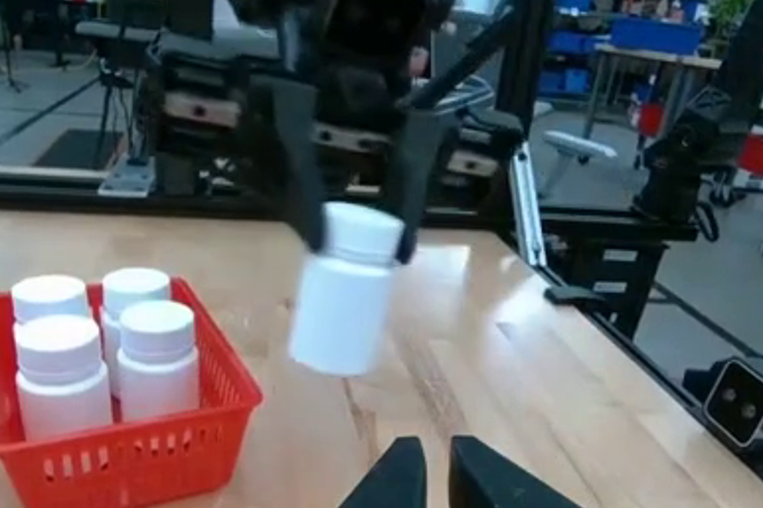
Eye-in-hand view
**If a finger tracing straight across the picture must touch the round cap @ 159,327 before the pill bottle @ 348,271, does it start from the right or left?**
Left.

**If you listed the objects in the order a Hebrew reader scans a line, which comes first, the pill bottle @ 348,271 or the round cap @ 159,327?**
The pill bottle.

